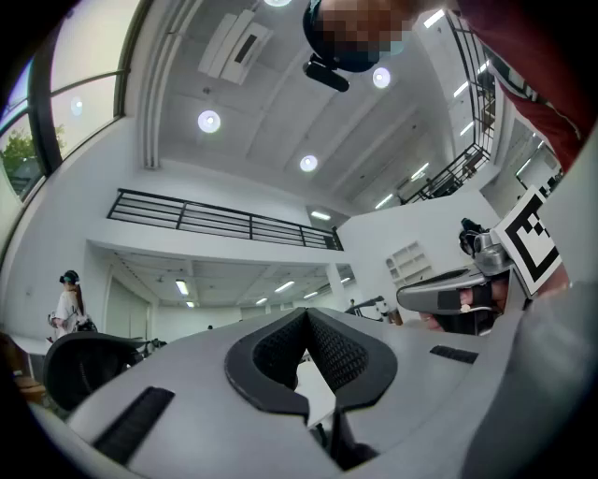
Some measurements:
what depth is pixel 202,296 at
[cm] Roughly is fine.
441 centimetres
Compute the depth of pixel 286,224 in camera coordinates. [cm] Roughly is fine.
402 centimetres
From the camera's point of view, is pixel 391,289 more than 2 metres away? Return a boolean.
true
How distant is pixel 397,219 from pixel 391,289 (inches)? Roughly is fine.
71 inches
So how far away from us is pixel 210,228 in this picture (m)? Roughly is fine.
2.60 metres
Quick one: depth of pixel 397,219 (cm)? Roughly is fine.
323 centimetres
